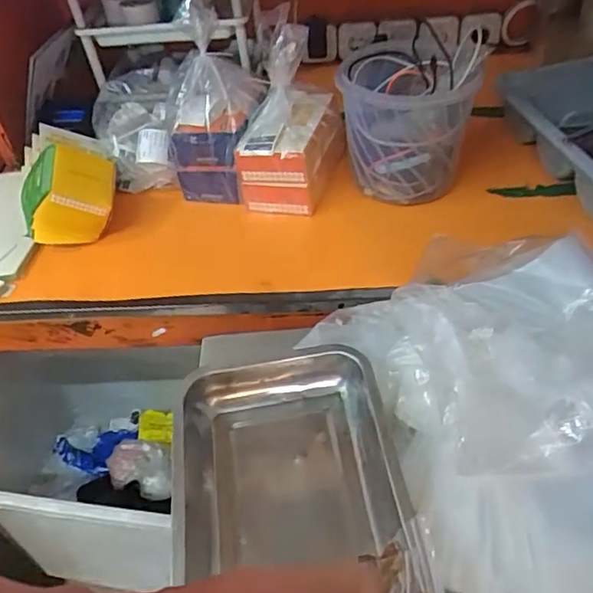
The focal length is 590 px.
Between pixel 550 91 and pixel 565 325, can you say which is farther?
pixel 550 91

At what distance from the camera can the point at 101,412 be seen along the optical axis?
1569mm

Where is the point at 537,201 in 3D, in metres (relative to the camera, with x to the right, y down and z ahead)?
(0.362, -0.143, 0.888)

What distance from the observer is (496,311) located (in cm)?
60.1

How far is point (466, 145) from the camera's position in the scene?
1.047 m

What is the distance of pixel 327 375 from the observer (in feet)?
2.112

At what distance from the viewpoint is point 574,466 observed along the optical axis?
1.727 ft

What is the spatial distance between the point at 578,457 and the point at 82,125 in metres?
0.943

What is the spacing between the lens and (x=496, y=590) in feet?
1.645

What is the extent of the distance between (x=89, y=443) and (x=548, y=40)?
4.495ft

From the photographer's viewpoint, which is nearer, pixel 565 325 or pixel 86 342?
pixel 565 325

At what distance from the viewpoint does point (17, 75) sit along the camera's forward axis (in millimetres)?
1187

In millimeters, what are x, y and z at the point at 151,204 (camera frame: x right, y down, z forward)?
(-243, -153, 991)

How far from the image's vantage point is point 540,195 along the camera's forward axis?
35.28 inches

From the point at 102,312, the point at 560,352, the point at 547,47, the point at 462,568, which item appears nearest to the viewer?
the point at 462,568

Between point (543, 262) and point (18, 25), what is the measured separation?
1.023m

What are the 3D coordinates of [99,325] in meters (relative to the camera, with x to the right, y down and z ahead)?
(-0.276, 0.041, 0.831)

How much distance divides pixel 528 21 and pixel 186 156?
2.665ft

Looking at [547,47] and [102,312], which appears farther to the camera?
[547,47]

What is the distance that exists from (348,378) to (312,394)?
0.149 feet

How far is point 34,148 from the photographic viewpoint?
0.997 metres

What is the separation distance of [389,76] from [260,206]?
0.296 metres

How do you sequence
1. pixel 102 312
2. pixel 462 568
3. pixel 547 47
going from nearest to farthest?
pixel 462 568 < pixel 102 312 < pixel 547 47
